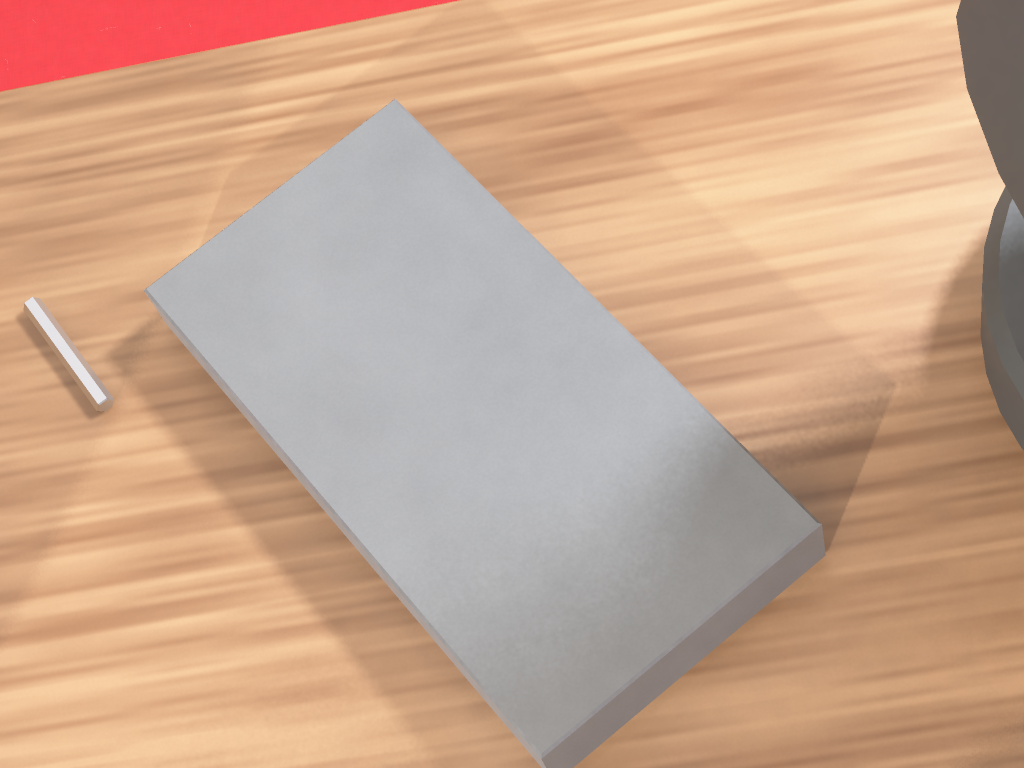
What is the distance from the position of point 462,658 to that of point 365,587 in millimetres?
49

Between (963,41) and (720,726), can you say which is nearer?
(963,41)

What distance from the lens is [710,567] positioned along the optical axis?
529mm

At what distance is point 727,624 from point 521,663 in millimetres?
54

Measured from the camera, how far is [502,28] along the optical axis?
64.4 centimetres

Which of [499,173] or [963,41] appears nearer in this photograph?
[963,41]

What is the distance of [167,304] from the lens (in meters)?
0.59

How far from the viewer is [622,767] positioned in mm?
532

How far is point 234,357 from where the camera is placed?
582 millimetres

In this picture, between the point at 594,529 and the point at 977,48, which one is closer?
the point at 977,48

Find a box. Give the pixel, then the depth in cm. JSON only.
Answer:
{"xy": [487, 435], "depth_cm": 55.7}

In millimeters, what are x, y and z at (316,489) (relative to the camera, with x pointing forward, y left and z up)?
(559, 52, -28)

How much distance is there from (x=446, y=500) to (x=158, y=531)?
9.0 cm

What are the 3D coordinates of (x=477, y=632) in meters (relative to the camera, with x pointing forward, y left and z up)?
(0.532, 0.009, -0.063)

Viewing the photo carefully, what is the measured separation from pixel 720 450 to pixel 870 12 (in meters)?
0.16

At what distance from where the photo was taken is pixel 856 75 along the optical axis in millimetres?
614

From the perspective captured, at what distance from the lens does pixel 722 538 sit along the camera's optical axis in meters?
0.53

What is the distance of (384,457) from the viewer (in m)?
0.56
